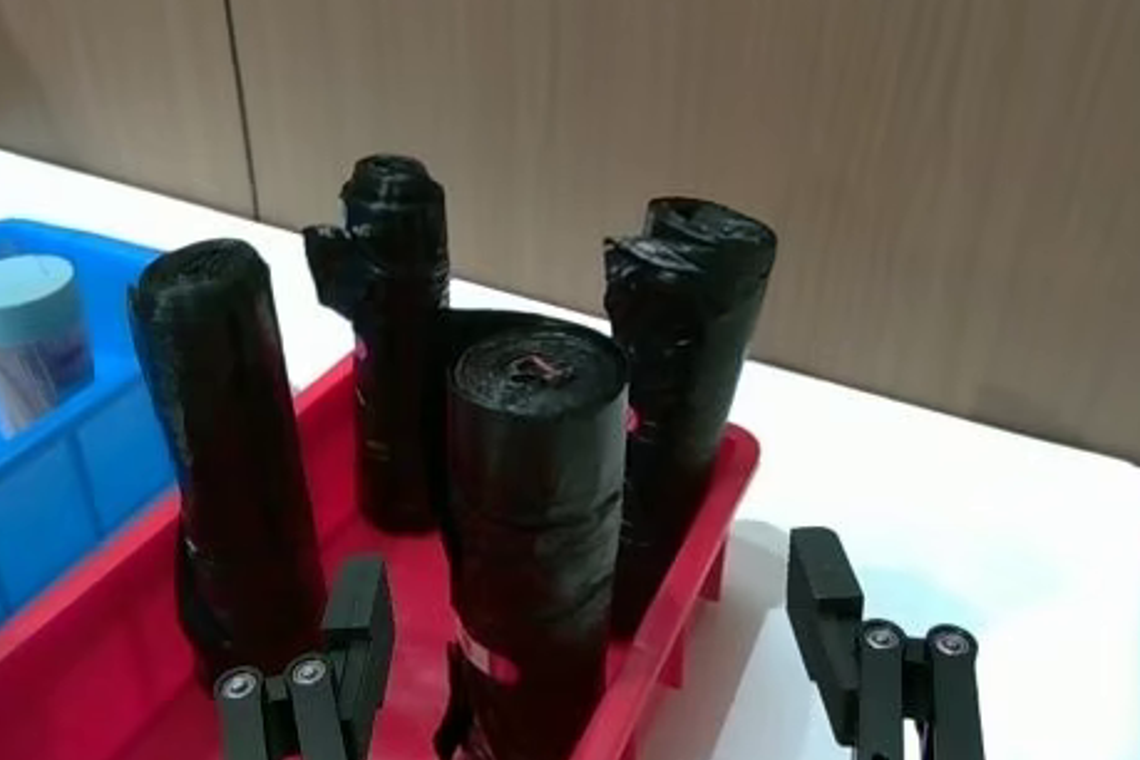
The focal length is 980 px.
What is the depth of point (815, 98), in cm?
47.7
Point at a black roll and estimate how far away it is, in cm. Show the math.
Pixel: (204, 324)
Edge pixels: (177, 470), (300, 450)
Size in pixels = √((300 - 177)² + (470 - 450)²) = 125 px
Actual size ≈ 3.7 cm
Distance from the camera = focal length · actual size / size in pixels = 980 · 3.7 / 125 = 29.0 cm
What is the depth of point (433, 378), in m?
0.27
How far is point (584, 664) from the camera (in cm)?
27.9
